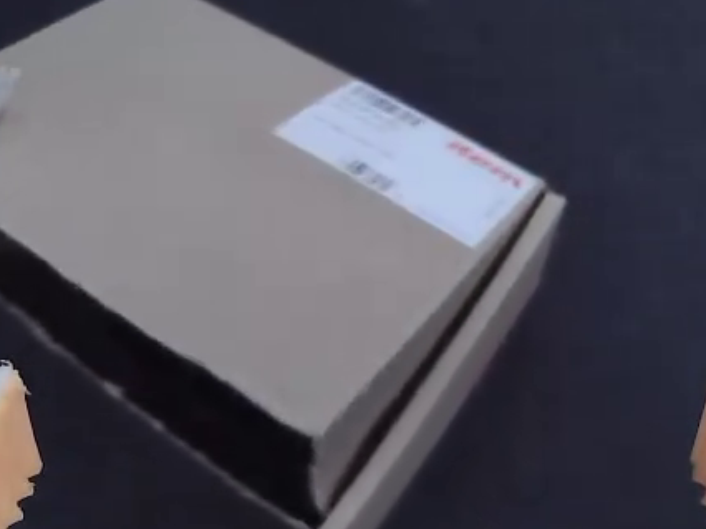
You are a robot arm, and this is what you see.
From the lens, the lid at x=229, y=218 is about 25 centimetres away.
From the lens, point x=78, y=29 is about 31 centimetres away.
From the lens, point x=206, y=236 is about 25 centimetres away.
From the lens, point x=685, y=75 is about 39 centimetres away.
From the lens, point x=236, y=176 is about 27 centimetres away.
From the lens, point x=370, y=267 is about 25 centimetres away.
